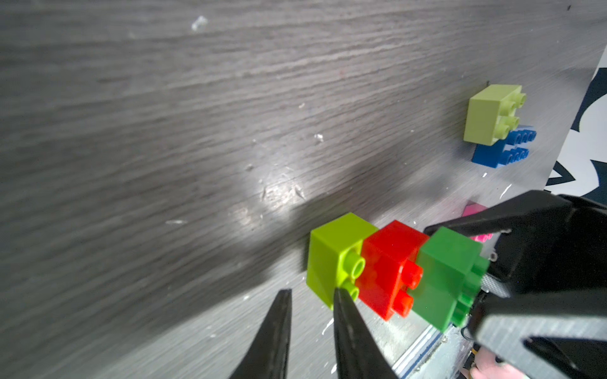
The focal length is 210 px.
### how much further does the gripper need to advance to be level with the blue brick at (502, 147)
10.0 centimeters

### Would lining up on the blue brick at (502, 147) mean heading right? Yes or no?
yes

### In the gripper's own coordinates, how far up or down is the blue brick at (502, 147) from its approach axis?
up by 3.5 centimeters

